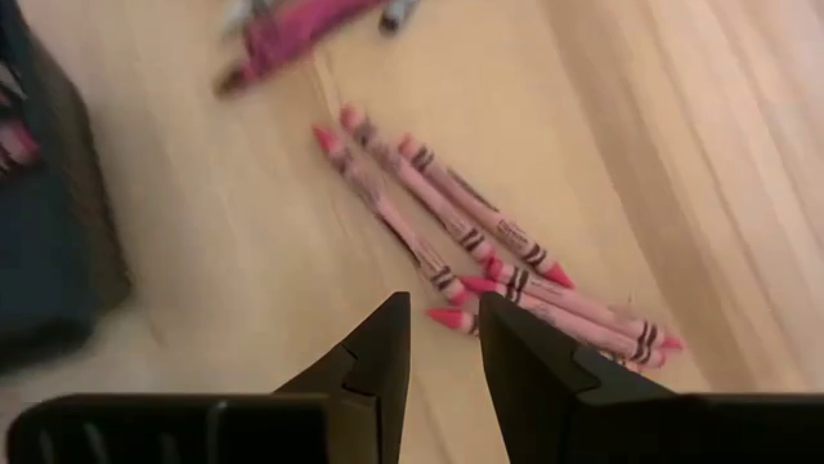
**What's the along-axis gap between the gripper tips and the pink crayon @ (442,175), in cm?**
approximately 7.0 centimetres

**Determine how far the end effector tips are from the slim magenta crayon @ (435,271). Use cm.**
approximately 5.7 centimetres

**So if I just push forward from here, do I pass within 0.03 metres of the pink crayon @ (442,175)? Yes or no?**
yes

